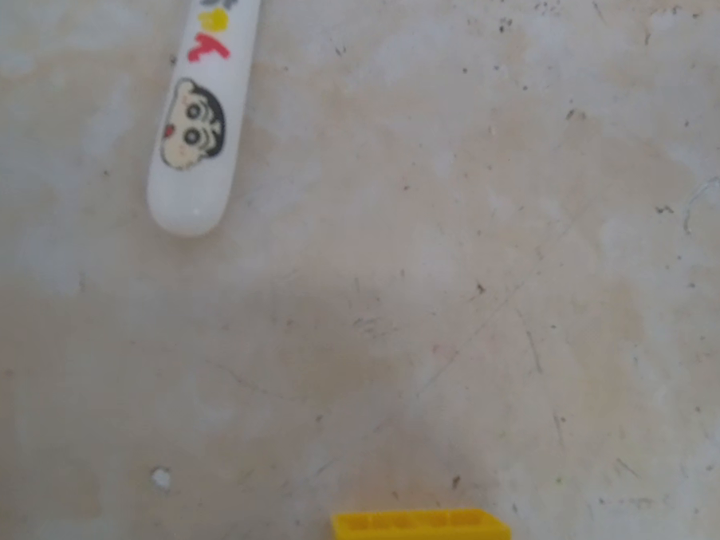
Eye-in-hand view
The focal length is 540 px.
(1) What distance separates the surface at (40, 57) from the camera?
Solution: About 138 mm.
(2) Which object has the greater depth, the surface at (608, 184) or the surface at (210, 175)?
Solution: The surface at (608, 184).
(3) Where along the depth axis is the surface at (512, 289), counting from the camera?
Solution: About 135 mm.
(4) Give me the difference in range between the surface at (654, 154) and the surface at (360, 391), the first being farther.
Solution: About 21 mm.
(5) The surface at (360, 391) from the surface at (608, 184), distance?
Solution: About 83 mm.
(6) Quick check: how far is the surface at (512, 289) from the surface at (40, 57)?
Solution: About 134 mm.
